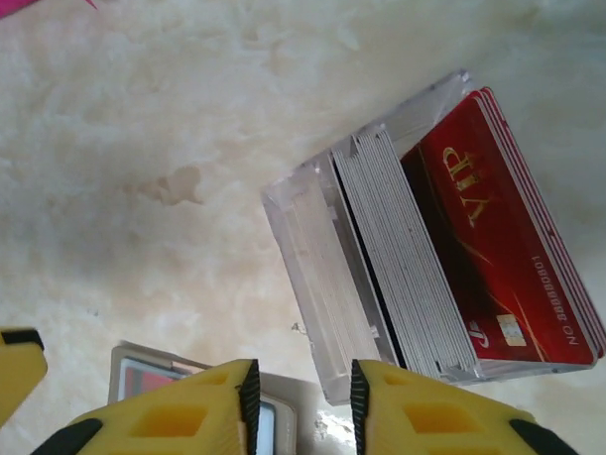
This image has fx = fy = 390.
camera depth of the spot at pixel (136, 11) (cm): 30
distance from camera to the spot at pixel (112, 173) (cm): 30
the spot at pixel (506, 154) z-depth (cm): 12
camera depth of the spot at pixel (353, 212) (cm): 14
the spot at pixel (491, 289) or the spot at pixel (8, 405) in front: spot at pixel (491, 289)
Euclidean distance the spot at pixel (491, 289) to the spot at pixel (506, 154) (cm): 5
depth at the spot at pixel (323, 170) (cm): 15
